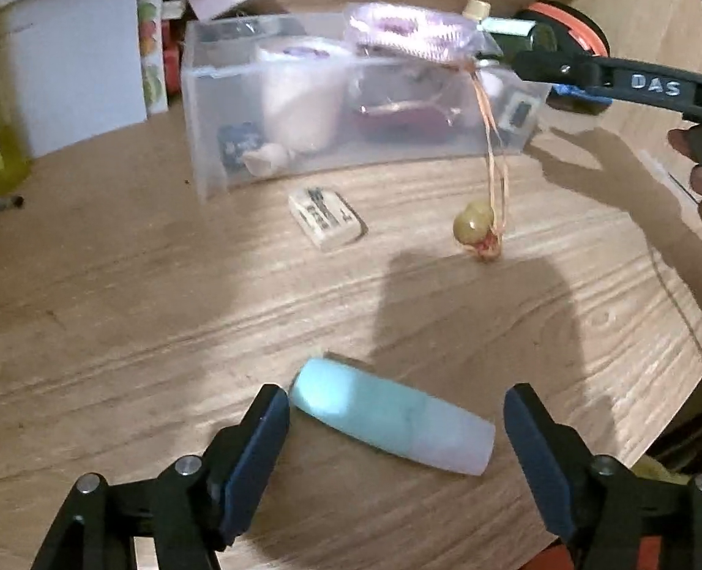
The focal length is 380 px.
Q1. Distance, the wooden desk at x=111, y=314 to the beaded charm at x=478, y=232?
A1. Somewhere around 18.5 cm.

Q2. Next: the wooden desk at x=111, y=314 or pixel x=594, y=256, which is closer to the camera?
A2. The wooden desk at x=111, y=314 is the nearer one.

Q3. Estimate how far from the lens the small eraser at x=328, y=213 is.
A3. 18.6 cm from the camera.

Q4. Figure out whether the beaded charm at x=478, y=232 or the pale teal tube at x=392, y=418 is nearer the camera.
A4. Looks like the pale teal tube.

